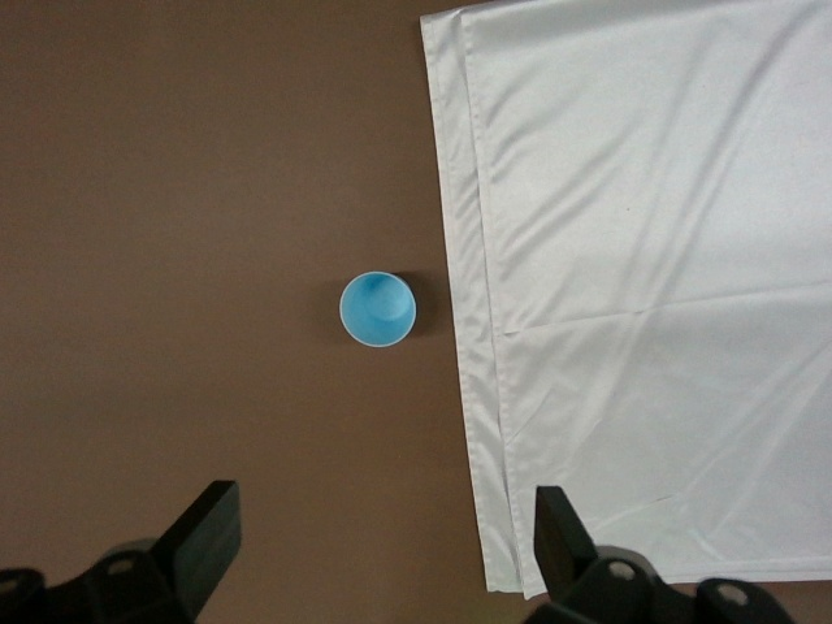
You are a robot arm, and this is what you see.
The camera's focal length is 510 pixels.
Query: From where this photo was taken, how far away is the blue cup? Tell me briefly.
Result: Roughly 0.582 m from the viewpoint.
Query: What left-right and up-down translation of the end effector aligns it with the blue cup, leaving depth alone? Answer in a sentence.
Result: It needs 0.039 m to the left and 0.043 m up.
